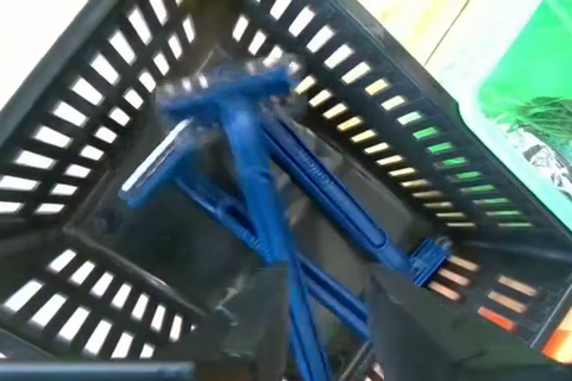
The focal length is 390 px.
If an object at the centre and the black basket at pixel (16, 256) were listed from right to left, would the black basket at pixel (16, 256) be listed before or after the centre object?

after

Suppose a robot must pull the black basket at pixel (16, 256), not push it, so it ends up further off-centre in the image. Which side of the black basket at pixel (16, 256) should the gripper hold, left or right?

left

